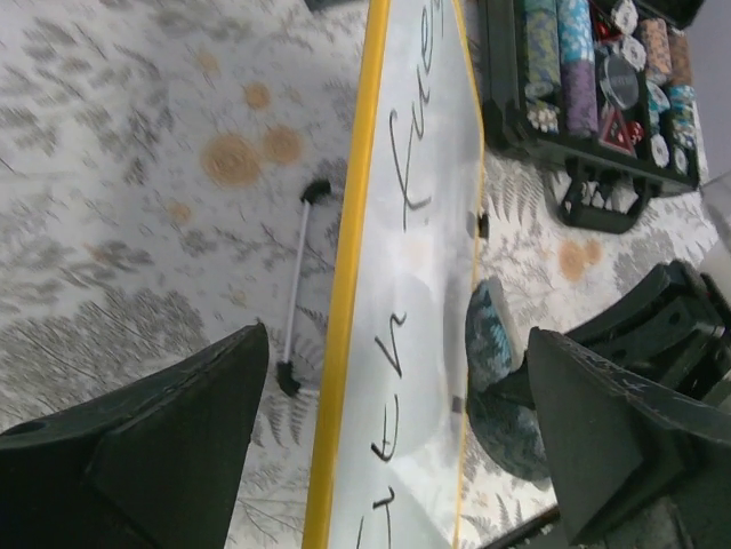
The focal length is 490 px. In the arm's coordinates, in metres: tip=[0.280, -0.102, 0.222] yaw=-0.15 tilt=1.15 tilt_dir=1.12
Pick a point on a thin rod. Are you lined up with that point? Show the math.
Thin rod: pixel (296, 278)
Spot straight below the gripper: (372, 343)
Error right in the picture ≈ 0.046 m (as if seen from straight overhead; perspective puts the point's pixel left of the landing spot)
Error up in the picture ≈ 0.057 m
Picture right, in the arm's axes = (cos(yaw), sin(yaw)) = (cos(-0.15), sin(-0.15)) = (0.989, -0.149)
Picture up, in the arm's axes = (-sin(yaw), cos(yaw)) = (0.149, 0.989)
Move = error right × picture right + error up × picture up = 0.046 × (0.989, -0.149) + 0.057 × (0.149, 0.989) = (0.054, 0.050) m
Goal = tip + move = (0.280, -0.102) + (0.054, 0.050) = (0.334, -0.052) m
Distance to move = √(0.054² + 0.050²) = 0.074 m
Lined up (within 0.02 m)? 0.074 ≥ 0.02, so no
